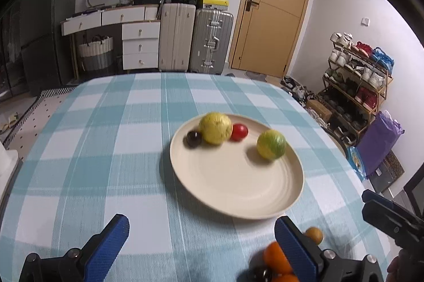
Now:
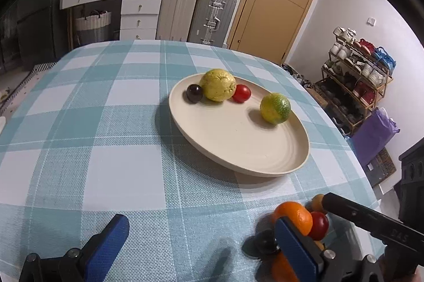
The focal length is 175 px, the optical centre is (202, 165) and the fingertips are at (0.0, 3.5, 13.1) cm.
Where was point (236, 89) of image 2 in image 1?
[233, 130]
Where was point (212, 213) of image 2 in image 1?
[212, 252]
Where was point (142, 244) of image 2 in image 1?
[153, 280]
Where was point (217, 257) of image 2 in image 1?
out of view
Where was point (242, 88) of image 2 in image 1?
[239, 127]
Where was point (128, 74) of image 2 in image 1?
[132, 118]
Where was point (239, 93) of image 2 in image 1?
[236, 132]
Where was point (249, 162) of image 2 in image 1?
[245, 204]
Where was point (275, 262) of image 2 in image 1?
out of view
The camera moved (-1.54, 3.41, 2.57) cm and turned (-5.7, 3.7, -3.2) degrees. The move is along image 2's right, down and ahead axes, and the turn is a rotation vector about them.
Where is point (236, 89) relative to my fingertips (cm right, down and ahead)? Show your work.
Match in image 1: (233, 130)
Lens distortion: too large to triangulate
Depth ≈ 24.8 cm
Right of the camera ≈ 5.3 cm
Down from the camera ≈ -11.7 cm
Offset = (right, down, depth) - fingertips = (5.3, -11.7, 24.8) - (0.0, 3.5, 13.1) = (5.3, -15.2, 11.7) cm
Between the fingers? no
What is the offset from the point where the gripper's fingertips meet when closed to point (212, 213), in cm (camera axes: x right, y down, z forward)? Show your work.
Match in image 1: (212, 252)
Lens distortion: too large to triangulate
Depth ≈ 15.5 cm
Right of the camera ≈ 1.0 cm
Down from the camera ≈ 4.4 cm
Offset = (right, down, depth) - fingertips = (1.0, 4.4, 15.5) - (0.0, 3.5, 13.1) = (1.0, 0.9, 2.4) cm
Between the fingers? no
